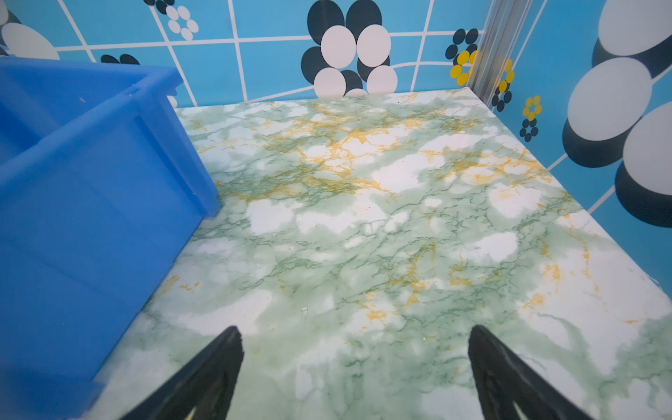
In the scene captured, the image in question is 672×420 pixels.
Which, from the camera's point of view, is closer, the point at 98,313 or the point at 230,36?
the point at 98,313

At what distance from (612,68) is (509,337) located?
297 millimetres

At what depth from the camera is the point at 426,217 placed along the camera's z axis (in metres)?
0.226

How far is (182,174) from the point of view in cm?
18.1

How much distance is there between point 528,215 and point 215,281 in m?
0.284

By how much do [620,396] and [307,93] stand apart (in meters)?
0.469

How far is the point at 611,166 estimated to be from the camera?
0.260 m

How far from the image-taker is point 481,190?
0.248 metres

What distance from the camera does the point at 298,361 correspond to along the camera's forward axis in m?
0.151

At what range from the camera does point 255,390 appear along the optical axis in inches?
5.55

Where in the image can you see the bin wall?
(91,203)

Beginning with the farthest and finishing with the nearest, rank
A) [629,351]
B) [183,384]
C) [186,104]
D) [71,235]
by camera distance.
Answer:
[186,104] → [629,351] → [71,235] → [183,384]

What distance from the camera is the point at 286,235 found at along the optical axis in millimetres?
211

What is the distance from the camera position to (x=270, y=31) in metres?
0.352

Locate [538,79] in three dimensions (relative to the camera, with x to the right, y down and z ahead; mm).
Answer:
(273, -170, 343)

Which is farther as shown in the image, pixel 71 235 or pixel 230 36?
pixel 230 36

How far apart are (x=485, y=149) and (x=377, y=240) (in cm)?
19.2

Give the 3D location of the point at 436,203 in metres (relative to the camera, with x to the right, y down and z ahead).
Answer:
(0.086, 0.000, 0.237)
